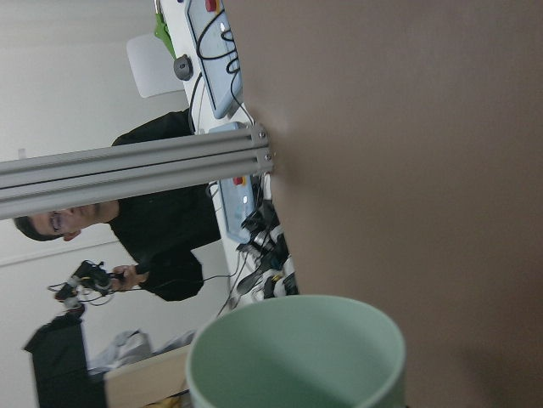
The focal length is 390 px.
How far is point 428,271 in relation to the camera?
0.342 m

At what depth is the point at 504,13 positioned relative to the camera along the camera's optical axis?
0.781 feet

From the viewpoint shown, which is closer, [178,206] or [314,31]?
[314,31]

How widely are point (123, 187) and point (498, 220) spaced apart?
1.325 feet

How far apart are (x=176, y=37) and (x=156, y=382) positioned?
1017 mm

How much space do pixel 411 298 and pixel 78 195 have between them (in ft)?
1.270

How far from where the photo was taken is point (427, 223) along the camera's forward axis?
332mm

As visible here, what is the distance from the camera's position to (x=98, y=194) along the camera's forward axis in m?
0.477

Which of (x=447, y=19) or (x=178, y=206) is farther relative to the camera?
(x=178, y=206)

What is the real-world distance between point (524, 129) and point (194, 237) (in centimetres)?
143.7

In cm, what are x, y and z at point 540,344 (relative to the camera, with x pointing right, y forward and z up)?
(18.0, 26.3, -9.3)

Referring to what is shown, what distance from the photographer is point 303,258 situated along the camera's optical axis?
0.547m

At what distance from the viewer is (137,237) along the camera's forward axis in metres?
1.547

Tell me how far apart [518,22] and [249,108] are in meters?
0.416

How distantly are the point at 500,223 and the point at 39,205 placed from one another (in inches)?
18.17

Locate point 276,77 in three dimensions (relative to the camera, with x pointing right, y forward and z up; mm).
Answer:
(5, 512, 166)

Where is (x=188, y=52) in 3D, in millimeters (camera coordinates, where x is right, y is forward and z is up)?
(-246, 1169, 456)

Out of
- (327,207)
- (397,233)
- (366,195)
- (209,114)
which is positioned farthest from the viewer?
(209,114)

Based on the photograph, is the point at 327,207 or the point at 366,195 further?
the point at 327,207

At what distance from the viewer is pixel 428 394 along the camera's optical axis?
37.0 centimetres

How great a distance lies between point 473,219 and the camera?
0.290 metres

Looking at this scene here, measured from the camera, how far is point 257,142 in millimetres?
560

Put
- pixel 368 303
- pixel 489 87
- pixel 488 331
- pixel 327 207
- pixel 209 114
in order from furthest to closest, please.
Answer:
pixel 209 114
pixel 327 207
pixel 368 303
pixel 488 331
pixel 489 87
